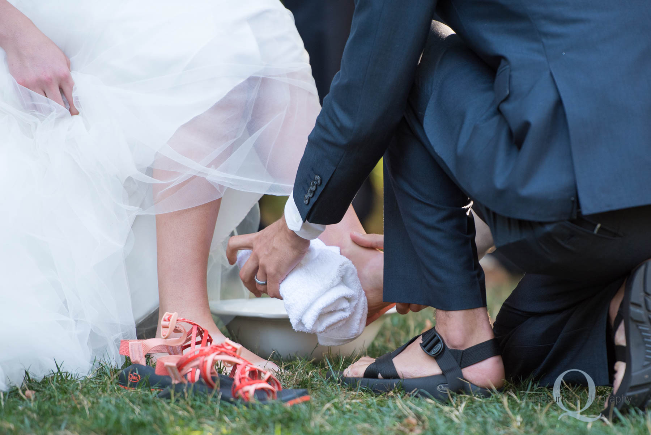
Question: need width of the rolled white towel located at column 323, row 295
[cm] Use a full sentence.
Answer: The breadth of the rolled white towel located at column 323, row 295 is about 15 cm.

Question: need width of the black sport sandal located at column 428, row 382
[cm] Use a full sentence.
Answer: The breadth of the black sport sandal located at column 428, row 382 is about 10 cm.

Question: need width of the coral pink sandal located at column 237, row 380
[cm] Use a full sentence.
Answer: The breadth of the coral pink sandal located at column 237, row 380 is about 8 cm.

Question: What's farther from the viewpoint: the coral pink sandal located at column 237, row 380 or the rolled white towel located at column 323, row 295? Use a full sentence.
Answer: For the coral pink sandal located at column 237, row 380 versus the rolled white towel located at column 323, row 295, the deeper object is the rolled white towel.

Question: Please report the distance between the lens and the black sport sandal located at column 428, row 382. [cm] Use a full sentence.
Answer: From the viewpoint of this photo, the black sport sandal located at column 428, row 382 is 124 cm away.

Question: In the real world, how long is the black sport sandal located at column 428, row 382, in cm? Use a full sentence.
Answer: In the real world, the longest dimension of the black sport sandal located at column 428, row 382 is about 27 cm.

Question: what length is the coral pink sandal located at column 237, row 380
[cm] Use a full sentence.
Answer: End to end, the coral pink sandal located at column 237, row 380 spans about 23 cm.

